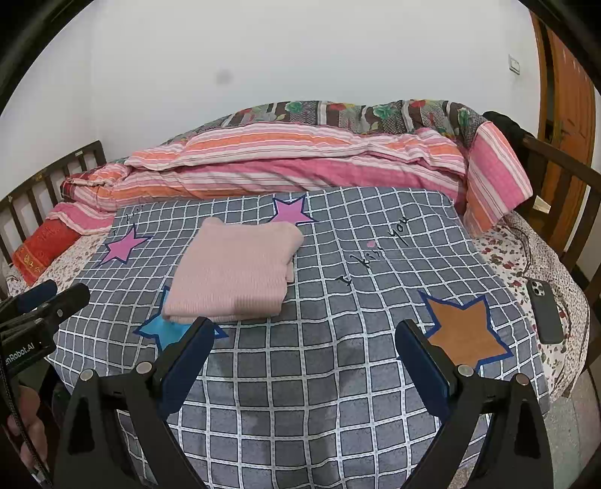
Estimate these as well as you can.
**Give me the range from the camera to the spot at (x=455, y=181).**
532 millimeters.

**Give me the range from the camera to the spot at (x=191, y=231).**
546 millimeters.

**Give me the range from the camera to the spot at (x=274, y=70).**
598 millimeters.

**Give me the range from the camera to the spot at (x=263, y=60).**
580 millimeters.

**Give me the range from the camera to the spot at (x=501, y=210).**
380 millimeters.

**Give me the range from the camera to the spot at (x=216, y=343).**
281 millimeters.

